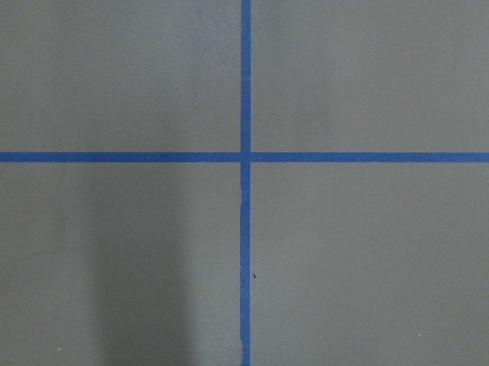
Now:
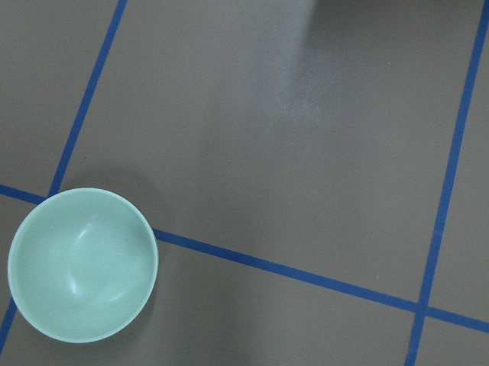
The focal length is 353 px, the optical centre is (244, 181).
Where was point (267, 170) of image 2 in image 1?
[53, 58]
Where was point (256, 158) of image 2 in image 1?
[38, 49]
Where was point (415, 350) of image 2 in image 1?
[249, 197]
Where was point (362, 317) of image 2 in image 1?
[190, 181]
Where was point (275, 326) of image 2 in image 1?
[106, 214]
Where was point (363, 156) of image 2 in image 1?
[151, 18]
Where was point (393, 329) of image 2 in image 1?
[224, 184]
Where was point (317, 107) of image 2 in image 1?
out of view
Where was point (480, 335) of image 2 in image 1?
[307, 166]
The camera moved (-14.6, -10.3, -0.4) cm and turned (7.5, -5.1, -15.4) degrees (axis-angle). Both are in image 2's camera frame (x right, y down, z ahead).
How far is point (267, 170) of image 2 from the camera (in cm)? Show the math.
Match in image 1: (53, 58)
Lens distortion: small
Corrected for the turn = (53, 58) rotated by (-7.5, 5.1, 15.4) degrees = (128, 73)
Disparity in x = 128 - 267 = -139 px
Pixels from centre = 128 - 244 = -116 px
Depth = (focal length × move right - pixels from centre × move ahead) / disparity = (353 × (-14.6) - (-116) × (-0.4)) / (-139) = (-5153.8 - 46.4) / (-139) = -5200.2 / (-139) = 37.4 cm
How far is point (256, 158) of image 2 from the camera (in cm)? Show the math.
Match in image 1: (38, 49)
Lens distortion: small
Corrected for the turn = (38, 49) rotated by (-7.5, 5.1, 15.4) degrees = (118, 62)
Disparity in x = 118 - 256 = -138 px
Pixels from centre = 118 - 244 = -126 px
Depth = (focal length × move right - pixels from centre × move ahead) / disparity = (353 × (-14.6) - (-126) × (-0.4)) / (-138) = (-5153.8 - 50.4) / (-138) = -5204.2 / (-138) = 37.7 cm
